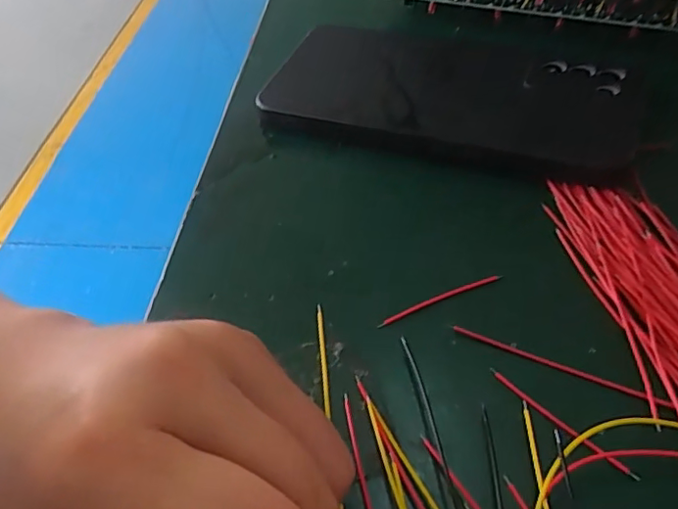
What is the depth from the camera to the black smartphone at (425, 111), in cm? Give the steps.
Edge pixels: (266, 82), (638, 143)
Real size parallel to the image plane ≈ 17.3 cm
Apparent size = √((638 − 266)² + (143 − 82)²) = 377 px
Focal length ≈ 580 px
Distance from the camera = focal length × real size ÷ apparent size = 580 × 17.3 ÷ 377 = 26.6 cm
